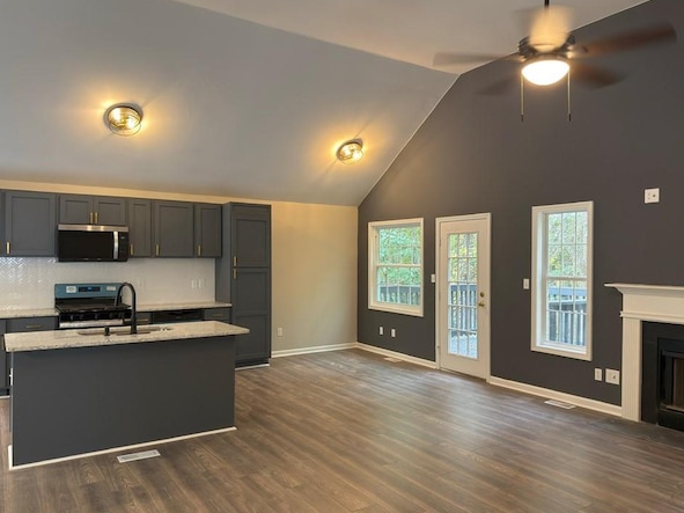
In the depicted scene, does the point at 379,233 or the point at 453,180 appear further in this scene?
the point at 379,233

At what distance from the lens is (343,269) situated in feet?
27.1

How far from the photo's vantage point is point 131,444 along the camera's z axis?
13.0 ft

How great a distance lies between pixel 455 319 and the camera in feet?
21.5

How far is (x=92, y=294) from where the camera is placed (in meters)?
6.18

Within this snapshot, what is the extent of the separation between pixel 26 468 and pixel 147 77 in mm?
3453

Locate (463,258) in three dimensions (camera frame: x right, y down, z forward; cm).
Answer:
(152, 3, 647)

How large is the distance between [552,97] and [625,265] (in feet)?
6.17

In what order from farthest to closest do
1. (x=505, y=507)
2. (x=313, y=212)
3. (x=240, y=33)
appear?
(x=313, y=212) > (x=240, y=33) > (x=505, y=507)

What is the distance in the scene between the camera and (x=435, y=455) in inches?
151

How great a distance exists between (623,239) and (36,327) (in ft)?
19.5

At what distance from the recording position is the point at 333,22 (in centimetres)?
463

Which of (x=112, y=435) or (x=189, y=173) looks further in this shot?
(x=189, y=173)

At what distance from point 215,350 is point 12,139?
312 centimetres

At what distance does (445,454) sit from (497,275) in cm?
266

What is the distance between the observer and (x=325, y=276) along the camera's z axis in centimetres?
806

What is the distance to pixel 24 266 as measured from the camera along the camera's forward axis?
5.89m

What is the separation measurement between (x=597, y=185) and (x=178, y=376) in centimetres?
419

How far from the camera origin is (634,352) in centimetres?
462

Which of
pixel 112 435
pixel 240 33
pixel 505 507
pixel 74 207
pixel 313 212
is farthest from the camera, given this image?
pixel 313 212

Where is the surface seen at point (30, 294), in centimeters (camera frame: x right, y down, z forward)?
(-358, 44, 593)

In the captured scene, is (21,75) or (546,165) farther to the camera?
(546,165)

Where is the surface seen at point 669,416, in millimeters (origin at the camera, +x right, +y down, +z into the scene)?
(2802, 1366, 4406)
